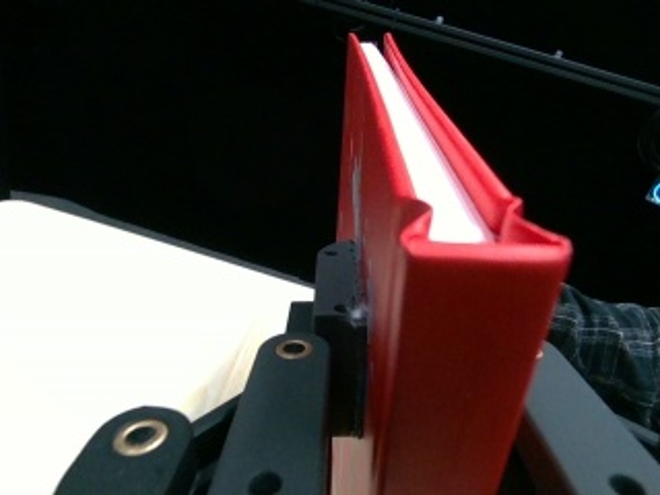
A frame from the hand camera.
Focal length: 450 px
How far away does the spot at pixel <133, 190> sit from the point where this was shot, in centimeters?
147.8 centimeters
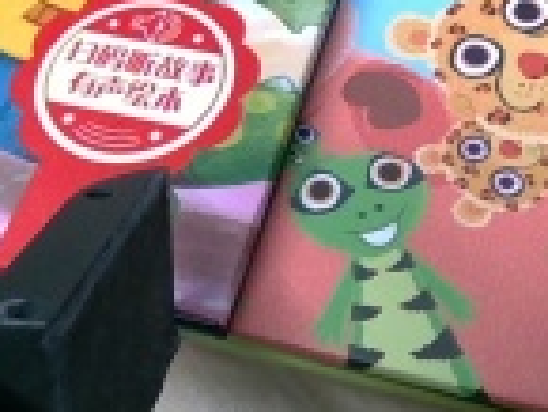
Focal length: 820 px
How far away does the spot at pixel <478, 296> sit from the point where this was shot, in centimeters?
11.2 centimeters
